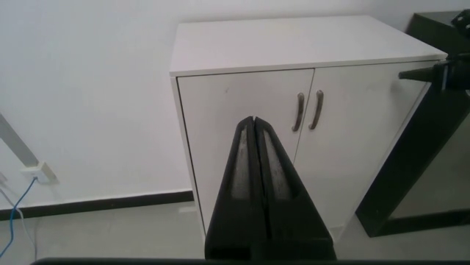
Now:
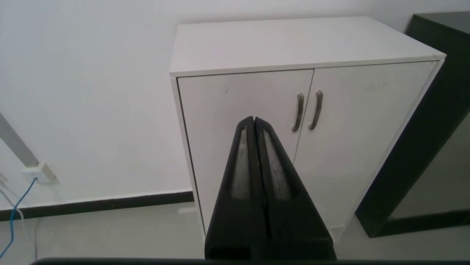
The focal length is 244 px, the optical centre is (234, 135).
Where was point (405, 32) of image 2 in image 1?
[405, 31]
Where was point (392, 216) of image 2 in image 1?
[392, 216]
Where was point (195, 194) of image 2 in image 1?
[195, 194]
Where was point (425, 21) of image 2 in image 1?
[426, 20]
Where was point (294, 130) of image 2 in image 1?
[294, 130]
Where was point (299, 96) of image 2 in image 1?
[300, 96]
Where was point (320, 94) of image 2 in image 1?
[321, 94]
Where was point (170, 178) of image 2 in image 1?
[169, 178]
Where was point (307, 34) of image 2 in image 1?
[307, 33]
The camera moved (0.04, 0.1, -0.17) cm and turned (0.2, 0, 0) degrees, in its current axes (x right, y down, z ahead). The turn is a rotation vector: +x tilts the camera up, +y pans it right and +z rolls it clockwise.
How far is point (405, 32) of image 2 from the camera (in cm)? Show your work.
Same point in image 1: (405, 31)
Lens distortion: small
Without the rotation = (405, 31) rotated by (-0.2, 0, 0) degrees = (405, 32)
Shift in x = 405 - 405 = 0 px, too small to triangulate
Depth ≈ 72.1 cm
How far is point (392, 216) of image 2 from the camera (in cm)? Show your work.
Same point in image 1: (392, 216)
Lens distortion: small
Without the rotation = (392, 216) rotated by (-0.2, 0, 0) degrees = (392, 217)
Shift in y = 217 - 216 = 1 px, too small to triangulate
Depth ≈ 86.5 cm
